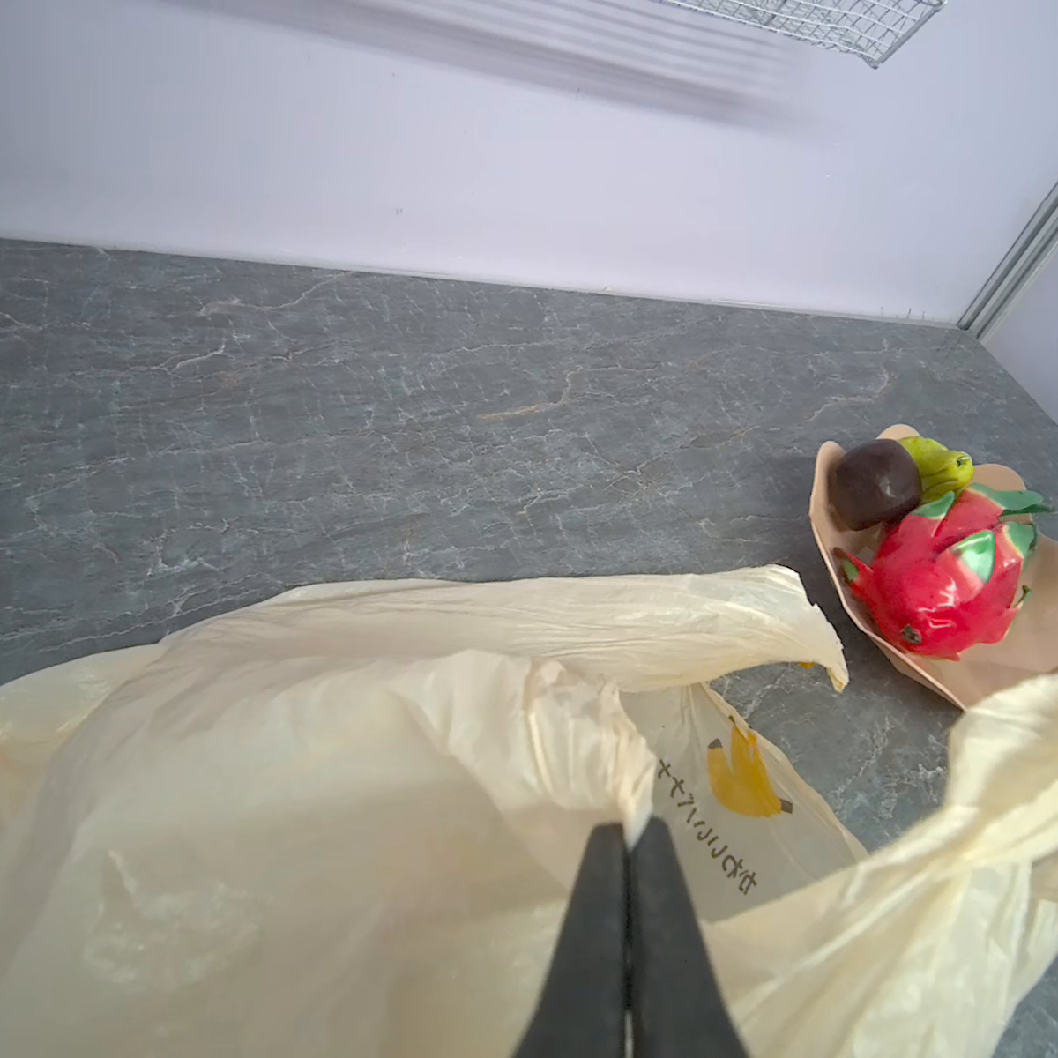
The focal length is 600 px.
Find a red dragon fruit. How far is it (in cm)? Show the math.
Location: (936, 589)
Edge pixels: (875, 623), (1034, 529)
Span in the image = √((1034 − 875)² + (623 − 529)²) = 185 px
Physical span ≈ 11.7 cm
Depth = focal length × physical span ÷ span in the image = 600 × 11.7 ÷ 185 = 37.9 cm
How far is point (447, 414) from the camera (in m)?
0.480
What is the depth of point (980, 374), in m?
0.763
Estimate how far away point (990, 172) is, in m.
0.711
